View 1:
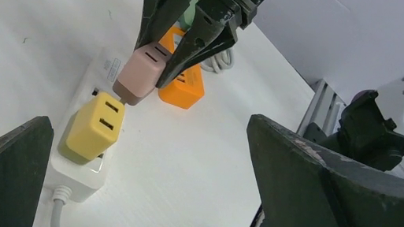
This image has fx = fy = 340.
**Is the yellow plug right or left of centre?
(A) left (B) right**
(A)

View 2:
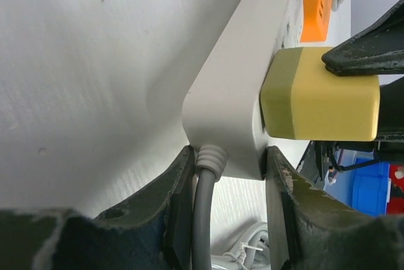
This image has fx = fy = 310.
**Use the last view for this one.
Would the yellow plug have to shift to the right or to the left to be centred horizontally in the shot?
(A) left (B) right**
(A)

